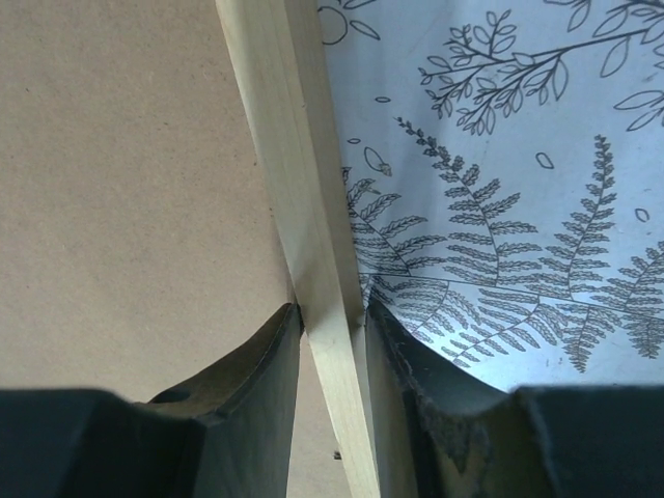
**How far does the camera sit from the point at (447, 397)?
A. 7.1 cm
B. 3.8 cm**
A. 7.1 cm

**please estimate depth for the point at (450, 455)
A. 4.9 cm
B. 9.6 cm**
A. 4.9 cm

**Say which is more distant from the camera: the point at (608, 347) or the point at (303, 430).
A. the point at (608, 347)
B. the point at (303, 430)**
B. the point at (303, 430)

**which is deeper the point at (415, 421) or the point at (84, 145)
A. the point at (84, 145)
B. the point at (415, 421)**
A. the point at (84, 145)

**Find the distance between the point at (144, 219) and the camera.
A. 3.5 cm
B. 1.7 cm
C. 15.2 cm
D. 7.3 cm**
C. 15.2 cm

